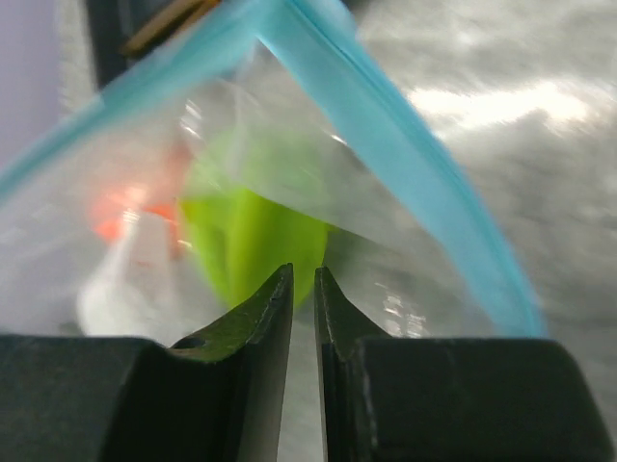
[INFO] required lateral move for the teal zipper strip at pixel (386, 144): Right.
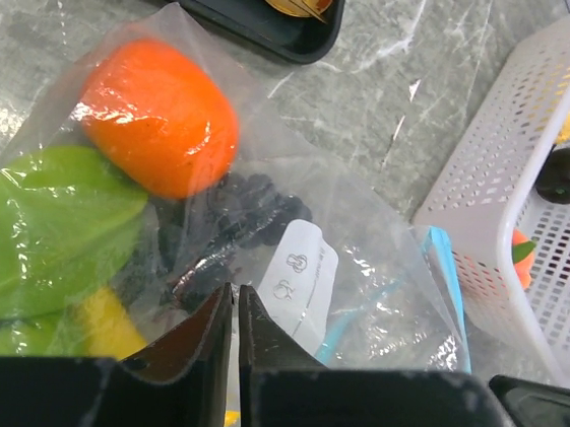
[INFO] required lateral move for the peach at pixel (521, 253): Right.
